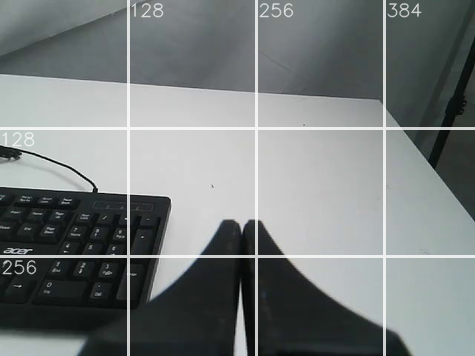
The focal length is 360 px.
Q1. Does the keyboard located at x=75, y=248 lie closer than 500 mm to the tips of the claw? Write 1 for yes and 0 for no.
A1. 1

